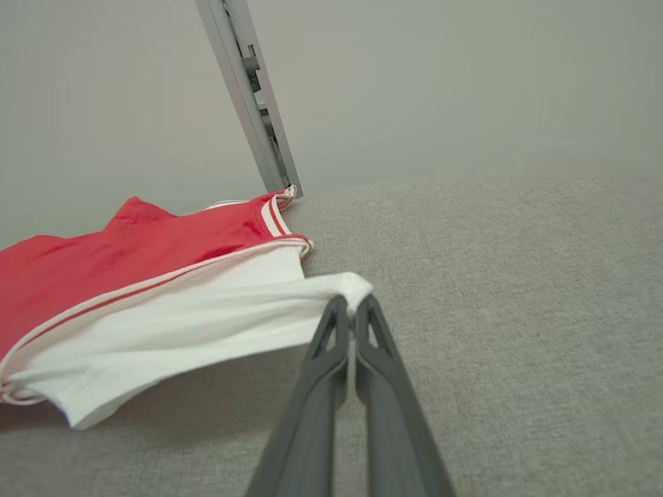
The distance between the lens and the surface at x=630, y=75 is 55.7 centimeters.
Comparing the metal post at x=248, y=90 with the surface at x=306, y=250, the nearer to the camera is the surface at x=306, y=250.
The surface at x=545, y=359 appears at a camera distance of 15.1 centimeters.
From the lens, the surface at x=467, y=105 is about 59.4 centimeters away.
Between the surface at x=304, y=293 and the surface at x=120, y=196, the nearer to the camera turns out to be the surface at x=304, y=293.
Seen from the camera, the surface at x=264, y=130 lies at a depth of 64.1 centimeters.
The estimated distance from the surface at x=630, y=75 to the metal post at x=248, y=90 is 64.6 centimeters.
